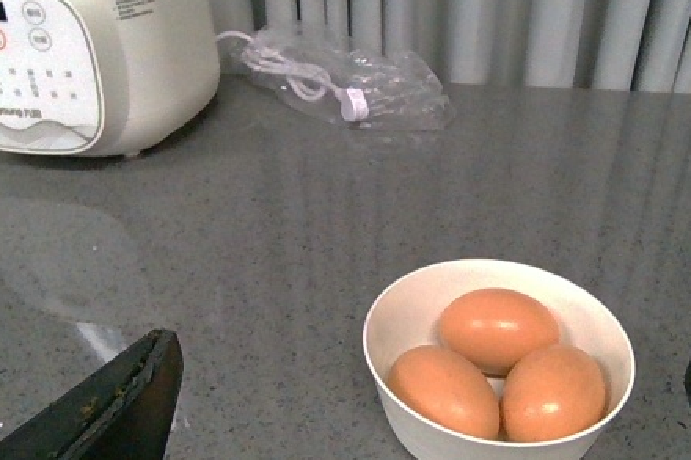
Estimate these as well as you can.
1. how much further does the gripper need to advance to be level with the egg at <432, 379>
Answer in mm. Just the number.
118
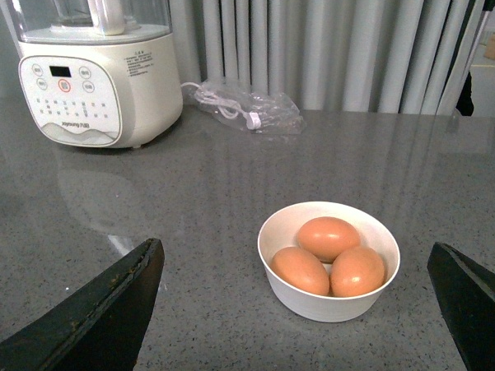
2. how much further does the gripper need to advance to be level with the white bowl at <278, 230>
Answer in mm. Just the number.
170
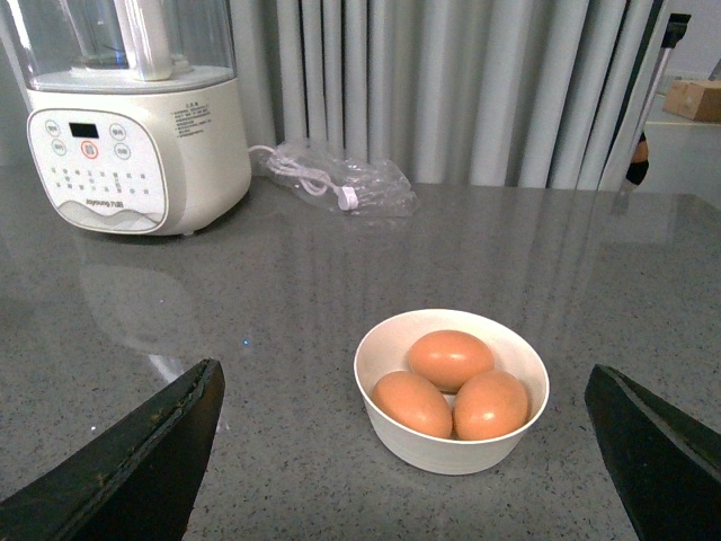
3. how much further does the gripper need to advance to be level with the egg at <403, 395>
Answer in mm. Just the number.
118
